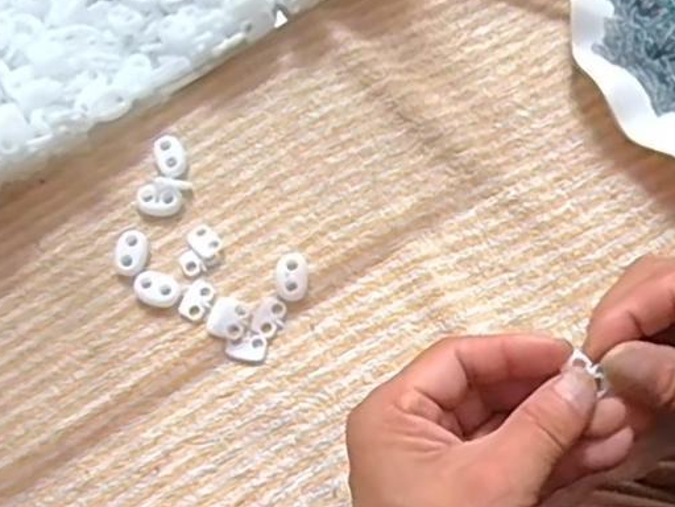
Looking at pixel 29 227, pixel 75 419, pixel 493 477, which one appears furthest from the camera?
pixel 29 227

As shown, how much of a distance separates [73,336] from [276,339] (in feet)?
0.318

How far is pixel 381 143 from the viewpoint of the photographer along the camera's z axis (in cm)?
37.4

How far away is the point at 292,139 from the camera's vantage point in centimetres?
38.0

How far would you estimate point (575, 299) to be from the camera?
0.343 meters

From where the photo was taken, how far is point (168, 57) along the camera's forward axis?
38.0 centimetres

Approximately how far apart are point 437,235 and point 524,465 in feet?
0.436

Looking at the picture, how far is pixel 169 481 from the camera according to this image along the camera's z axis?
0.325 meters

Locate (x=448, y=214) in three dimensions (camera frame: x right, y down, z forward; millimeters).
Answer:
(53, -18, 359)

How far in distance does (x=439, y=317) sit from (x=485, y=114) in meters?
0.107

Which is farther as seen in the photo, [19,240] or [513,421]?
[19,240]

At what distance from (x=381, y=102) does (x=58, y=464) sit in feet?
0.753

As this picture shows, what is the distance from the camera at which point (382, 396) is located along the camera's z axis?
27.4 centimetres

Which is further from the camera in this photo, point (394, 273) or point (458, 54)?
point (458, 54)

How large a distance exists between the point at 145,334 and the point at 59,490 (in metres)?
0.077

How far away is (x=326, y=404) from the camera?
1.090 feet

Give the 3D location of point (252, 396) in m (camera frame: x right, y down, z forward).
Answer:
(-0.038, 0.064, 0.336)

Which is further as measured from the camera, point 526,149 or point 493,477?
point 526,149

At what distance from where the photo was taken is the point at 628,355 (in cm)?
27.4

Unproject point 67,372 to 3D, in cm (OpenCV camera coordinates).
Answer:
(-12.5, 5.5, 34.6)

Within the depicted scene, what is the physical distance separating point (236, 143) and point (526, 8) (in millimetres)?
167

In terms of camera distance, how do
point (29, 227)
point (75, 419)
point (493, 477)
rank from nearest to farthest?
point (493, 477)
point (75, 419)
point (29, 227)

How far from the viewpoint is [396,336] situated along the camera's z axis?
34.1 cm
